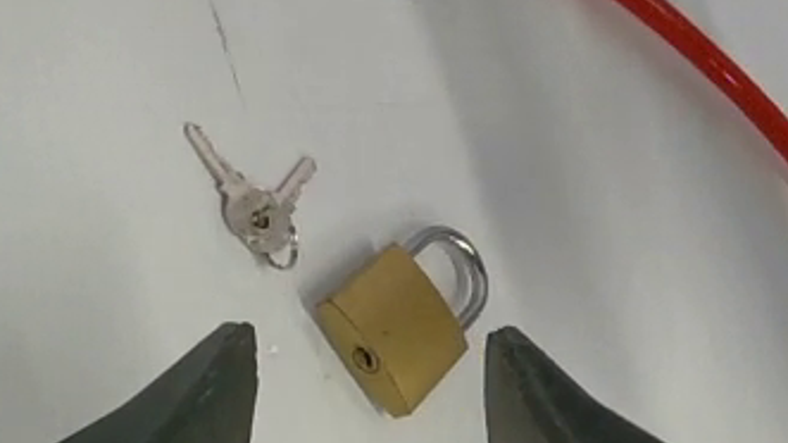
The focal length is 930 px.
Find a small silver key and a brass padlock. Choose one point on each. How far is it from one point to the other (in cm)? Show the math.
Small silver key: at (258, 215), depth ≈ 23.7 cm
Brass padlock: at (396, 334), depth ≈ 24.1 cm
Gap in the image plane ≈ 4.7 cm
Depth gap = 24.1 − 23.7 = 0.4 cm
Distance = √(gap in the image plane² + depth gap²) = √(4.7² + 0.4²) = 4.7 cm
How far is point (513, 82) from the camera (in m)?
0.323
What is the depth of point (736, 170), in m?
0.400
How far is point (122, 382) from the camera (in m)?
0.203
